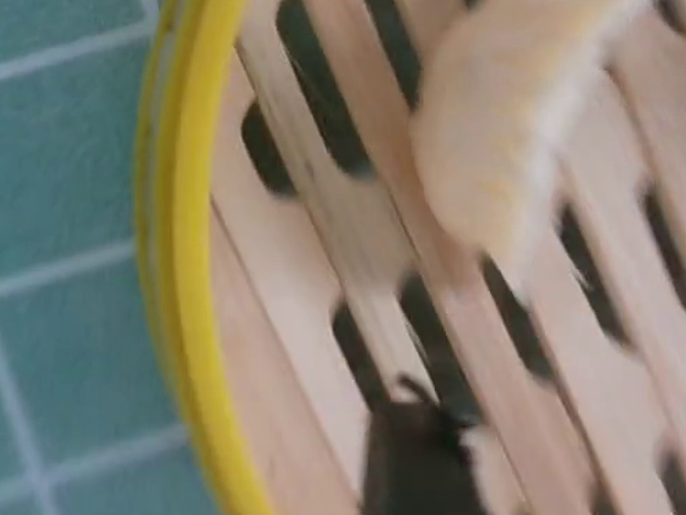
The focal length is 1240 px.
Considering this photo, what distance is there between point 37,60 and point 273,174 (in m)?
0.053

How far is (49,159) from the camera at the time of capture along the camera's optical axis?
23.1cm

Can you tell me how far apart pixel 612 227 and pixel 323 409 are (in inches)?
2.35

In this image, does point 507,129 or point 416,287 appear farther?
point 416,287

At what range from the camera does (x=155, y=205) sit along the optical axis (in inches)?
7.06

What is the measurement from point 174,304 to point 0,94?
7.2cm

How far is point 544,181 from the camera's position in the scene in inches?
8.23

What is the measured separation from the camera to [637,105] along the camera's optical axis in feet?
0.740

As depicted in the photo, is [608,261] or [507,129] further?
[608,261]

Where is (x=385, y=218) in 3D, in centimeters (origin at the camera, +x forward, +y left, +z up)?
(21.9, -0.7, 0.7)

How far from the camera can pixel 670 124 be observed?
0.228 meters

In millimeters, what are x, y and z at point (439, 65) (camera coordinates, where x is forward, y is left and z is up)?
(208, -16, 32)

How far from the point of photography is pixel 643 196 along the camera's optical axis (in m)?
0.231

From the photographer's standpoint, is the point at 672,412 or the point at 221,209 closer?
the point at 221,209

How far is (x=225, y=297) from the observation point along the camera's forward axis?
209mm

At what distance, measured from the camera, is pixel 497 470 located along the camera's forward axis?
23.4 centimetres

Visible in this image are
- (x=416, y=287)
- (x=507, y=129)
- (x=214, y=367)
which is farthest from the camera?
(x=416, y=287)

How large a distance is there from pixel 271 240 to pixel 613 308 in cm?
6.3

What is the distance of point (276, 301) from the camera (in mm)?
214

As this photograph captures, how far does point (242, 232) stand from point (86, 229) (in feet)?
0.135

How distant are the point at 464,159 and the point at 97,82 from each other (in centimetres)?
7.1

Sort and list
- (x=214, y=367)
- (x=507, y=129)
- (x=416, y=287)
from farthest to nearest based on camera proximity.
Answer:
(x=416, y=287) > (x=507, y=129) > (x=214, y=367)

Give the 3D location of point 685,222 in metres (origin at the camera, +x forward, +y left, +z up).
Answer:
(0.231, -0.059, 0.006)
